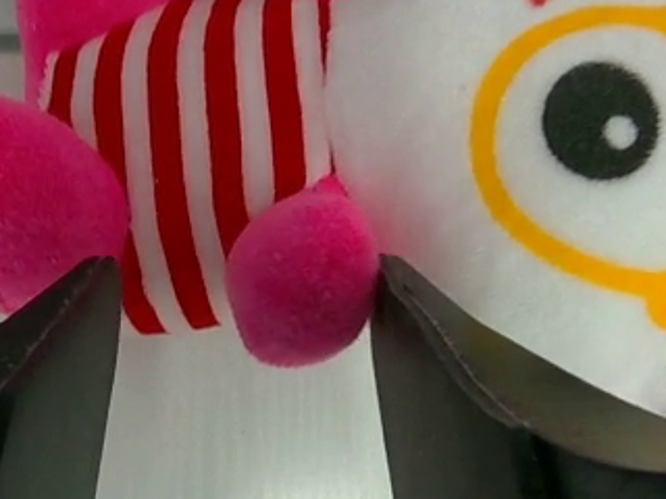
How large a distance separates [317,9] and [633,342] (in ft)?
0.287

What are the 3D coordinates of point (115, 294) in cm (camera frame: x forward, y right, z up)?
(13.8, -3.8, -0.8)

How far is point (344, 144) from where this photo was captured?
0.160 metres

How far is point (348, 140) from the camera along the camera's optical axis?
0.160 meters

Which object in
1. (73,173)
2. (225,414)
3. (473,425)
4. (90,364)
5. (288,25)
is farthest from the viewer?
(225,414)

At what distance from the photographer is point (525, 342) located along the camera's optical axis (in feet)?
0.504

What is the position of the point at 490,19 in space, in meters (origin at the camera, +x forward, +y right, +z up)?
(0.157, 0.030, 0.044)

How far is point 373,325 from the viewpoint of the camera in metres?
0.141

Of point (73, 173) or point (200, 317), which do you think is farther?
point (200, 317)

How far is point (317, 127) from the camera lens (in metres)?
0.160

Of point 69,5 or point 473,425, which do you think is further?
point 69,5

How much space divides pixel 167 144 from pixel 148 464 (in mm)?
95

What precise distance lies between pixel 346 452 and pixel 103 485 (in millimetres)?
64

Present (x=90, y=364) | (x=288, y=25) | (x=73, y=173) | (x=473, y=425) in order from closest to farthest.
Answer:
(x=473, y=425), (x=90, y=364), (x=73, y=173), (x=288, y=25)

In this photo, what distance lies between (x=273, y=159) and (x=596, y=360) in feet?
0.225

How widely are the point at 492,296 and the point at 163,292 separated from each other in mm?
64

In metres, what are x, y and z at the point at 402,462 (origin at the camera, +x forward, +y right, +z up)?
(0.118, 0.009, -0.029)

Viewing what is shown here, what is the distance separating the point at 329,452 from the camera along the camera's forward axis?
221 millimetres

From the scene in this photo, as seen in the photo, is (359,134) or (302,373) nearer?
(359,134)

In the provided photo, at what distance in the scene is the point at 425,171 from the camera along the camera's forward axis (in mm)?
156

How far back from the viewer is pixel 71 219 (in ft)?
0.461

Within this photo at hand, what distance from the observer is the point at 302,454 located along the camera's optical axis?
0.719 feet

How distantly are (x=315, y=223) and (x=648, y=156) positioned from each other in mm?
65
